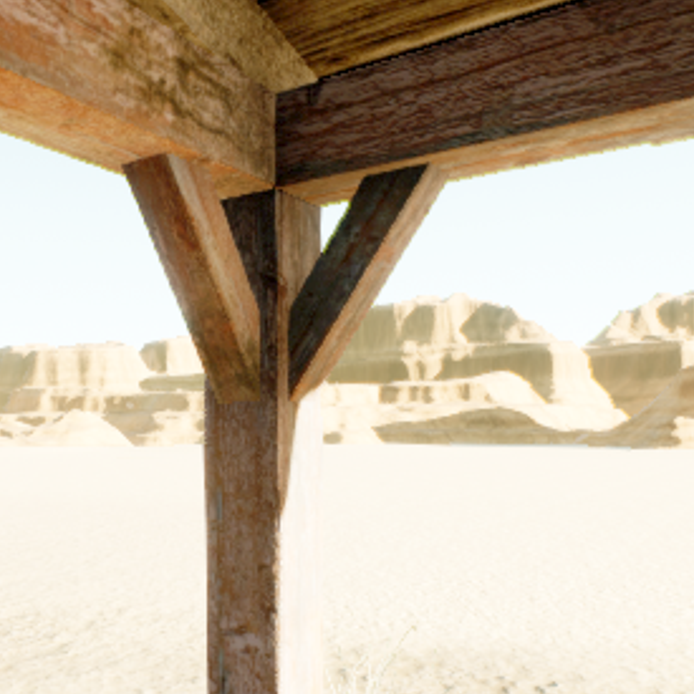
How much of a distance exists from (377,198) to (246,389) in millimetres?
416

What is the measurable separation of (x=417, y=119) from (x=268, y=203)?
11.9 inches

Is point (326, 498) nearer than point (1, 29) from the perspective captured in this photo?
No

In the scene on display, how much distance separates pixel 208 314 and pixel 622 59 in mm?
733

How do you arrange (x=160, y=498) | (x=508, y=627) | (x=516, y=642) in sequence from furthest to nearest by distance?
1. (x=160, y=498)
2. (x=508, y=627)
3. (x=516, y=642)

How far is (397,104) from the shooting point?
1496mm

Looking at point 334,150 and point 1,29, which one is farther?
point 334,150

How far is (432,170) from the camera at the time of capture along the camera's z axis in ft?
5.00

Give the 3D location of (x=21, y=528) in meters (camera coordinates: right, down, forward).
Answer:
(-8.62, 4.80, 19.78)

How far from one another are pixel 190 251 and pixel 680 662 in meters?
9.62

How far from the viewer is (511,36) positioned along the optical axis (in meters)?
1.42

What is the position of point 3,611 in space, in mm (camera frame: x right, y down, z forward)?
(-4879, 3779, 10434)

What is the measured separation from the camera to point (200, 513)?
79.4 ft

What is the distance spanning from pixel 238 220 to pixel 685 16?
0.75 metres

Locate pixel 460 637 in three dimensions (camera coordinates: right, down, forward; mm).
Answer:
(1357, 3643, 10127)

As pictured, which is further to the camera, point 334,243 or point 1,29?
point 334,243

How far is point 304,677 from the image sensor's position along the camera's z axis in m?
1.56

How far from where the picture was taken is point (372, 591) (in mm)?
12797

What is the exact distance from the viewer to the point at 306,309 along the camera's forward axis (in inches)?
62.3

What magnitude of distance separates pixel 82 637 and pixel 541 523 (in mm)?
15852

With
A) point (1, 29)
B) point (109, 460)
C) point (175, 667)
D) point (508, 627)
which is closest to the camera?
point (1, 29)

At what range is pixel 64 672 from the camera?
7.83m

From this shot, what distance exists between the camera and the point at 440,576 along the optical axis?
1433 cm
